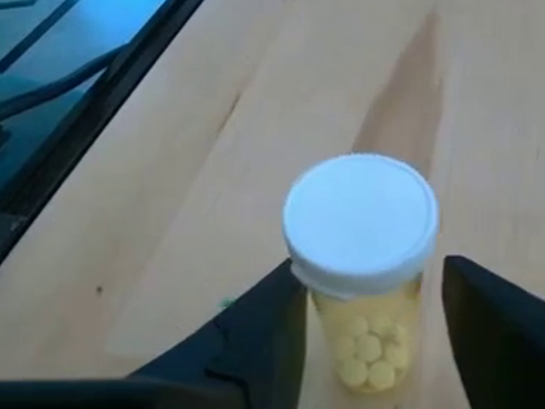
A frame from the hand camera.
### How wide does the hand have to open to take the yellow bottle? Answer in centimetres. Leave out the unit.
2.1

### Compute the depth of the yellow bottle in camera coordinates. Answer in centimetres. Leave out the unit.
8.2

